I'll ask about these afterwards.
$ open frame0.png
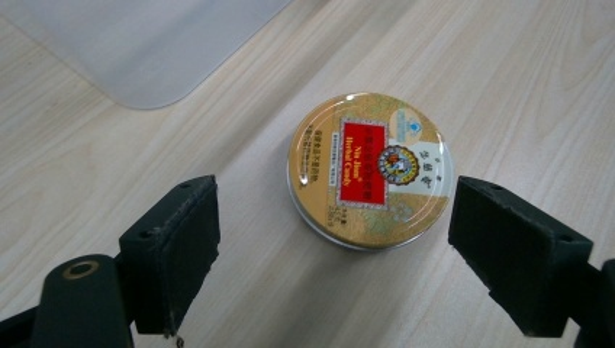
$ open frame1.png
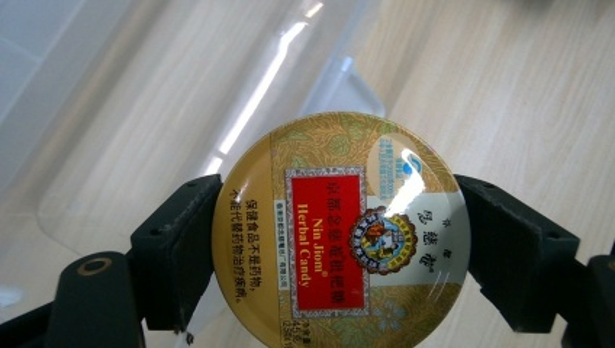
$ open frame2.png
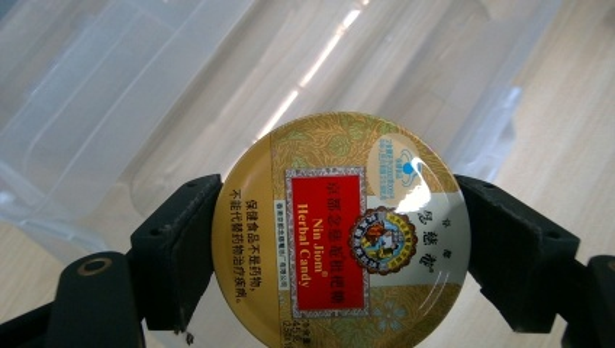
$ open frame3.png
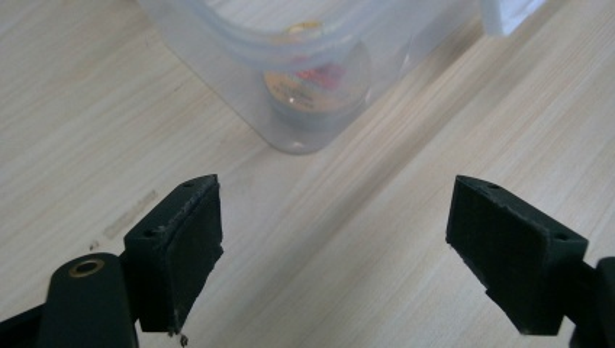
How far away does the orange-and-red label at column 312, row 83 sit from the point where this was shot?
about 22.6 centimetres
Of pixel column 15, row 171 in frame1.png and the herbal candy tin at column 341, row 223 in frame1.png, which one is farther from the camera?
pixel column 15, row 171 in frame1.png
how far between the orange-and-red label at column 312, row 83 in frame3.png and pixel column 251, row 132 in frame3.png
about 5.7 centimetres
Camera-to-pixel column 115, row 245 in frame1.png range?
about 24.2 centimetres
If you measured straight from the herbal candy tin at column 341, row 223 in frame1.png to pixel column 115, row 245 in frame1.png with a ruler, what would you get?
about 23.1 centimetres
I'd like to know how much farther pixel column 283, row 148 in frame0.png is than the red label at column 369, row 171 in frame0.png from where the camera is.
about 2.9 centimetres
